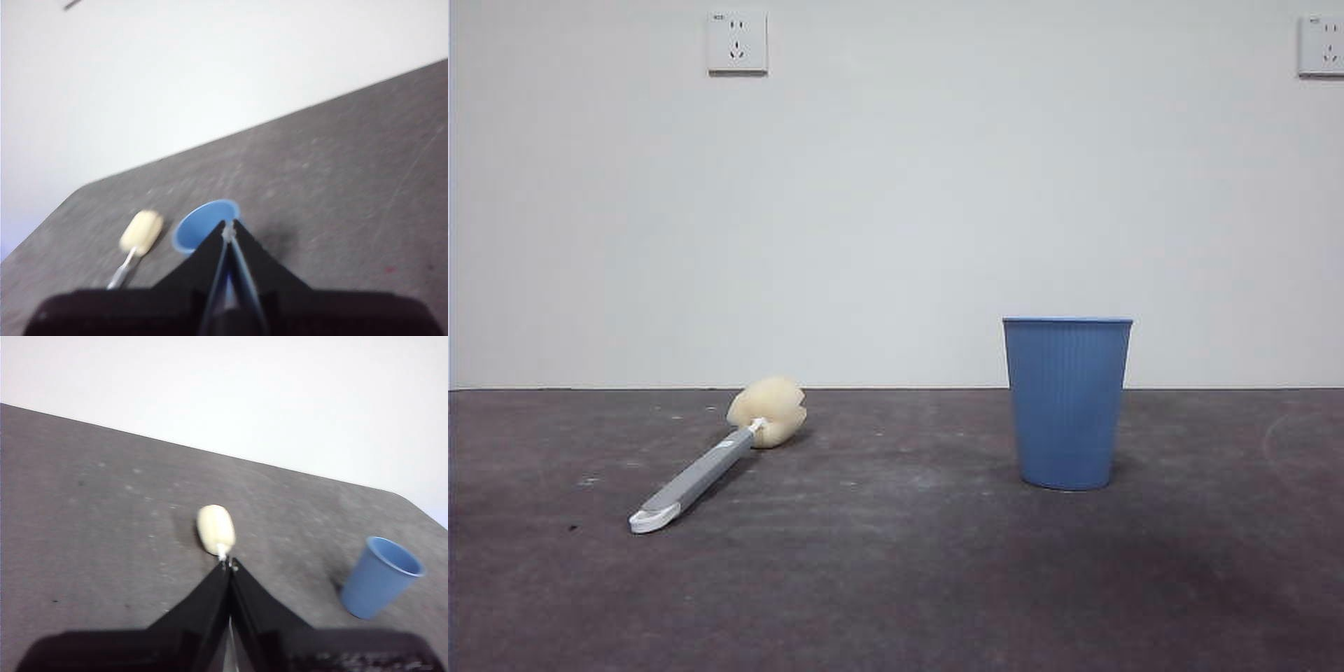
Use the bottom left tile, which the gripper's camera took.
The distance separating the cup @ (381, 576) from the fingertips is 39.2 cm.
